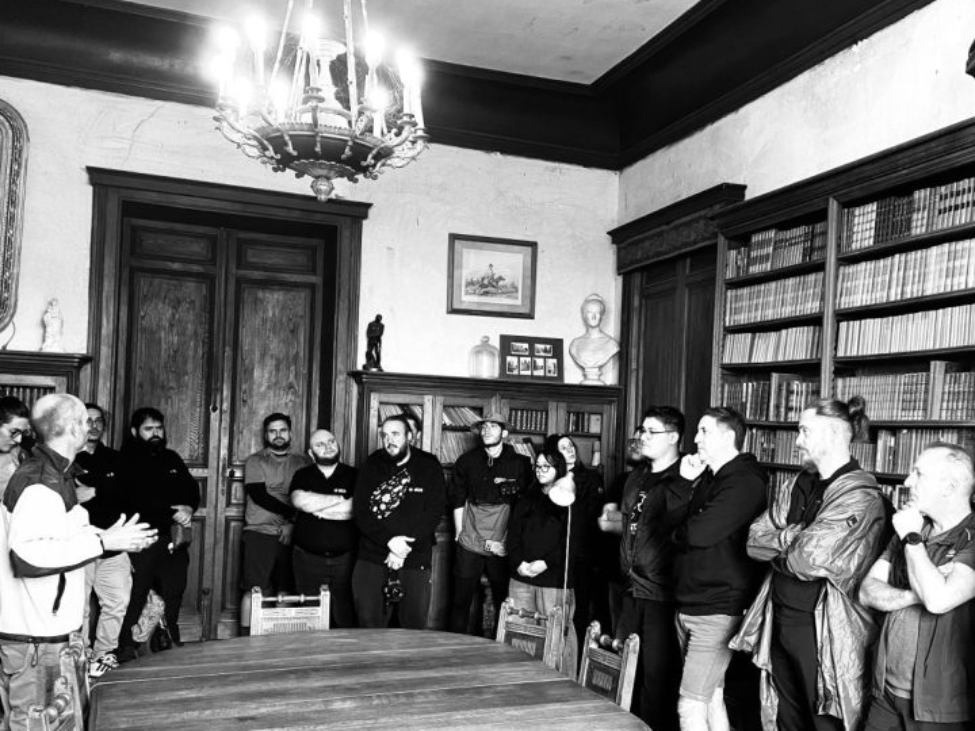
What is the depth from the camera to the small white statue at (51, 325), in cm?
580.1
